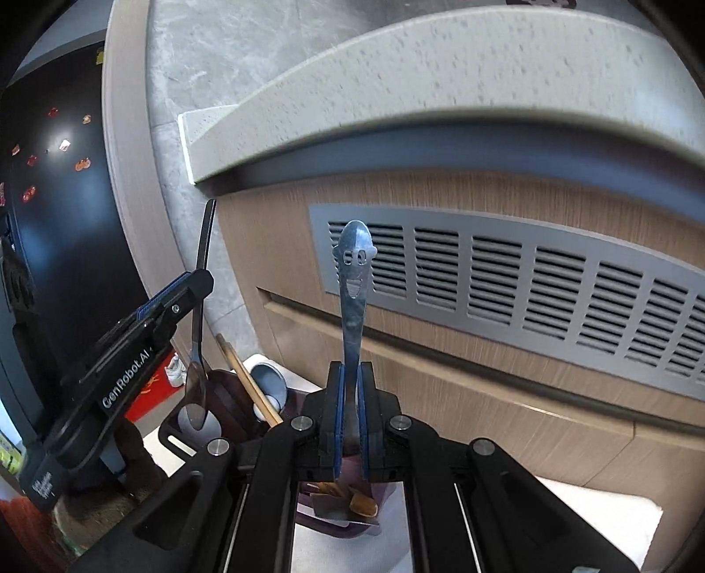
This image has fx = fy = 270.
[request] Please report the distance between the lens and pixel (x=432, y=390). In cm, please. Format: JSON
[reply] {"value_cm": 22.1}
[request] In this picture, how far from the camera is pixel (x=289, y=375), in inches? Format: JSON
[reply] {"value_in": 14.8}
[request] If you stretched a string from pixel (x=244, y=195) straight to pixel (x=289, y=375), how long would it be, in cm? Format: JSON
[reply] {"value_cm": 25.1}
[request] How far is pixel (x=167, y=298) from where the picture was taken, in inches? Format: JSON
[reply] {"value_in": 5.1}
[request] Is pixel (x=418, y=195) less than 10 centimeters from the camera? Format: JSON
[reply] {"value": false}
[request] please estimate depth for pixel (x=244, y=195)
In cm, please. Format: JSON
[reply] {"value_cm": 26.9}
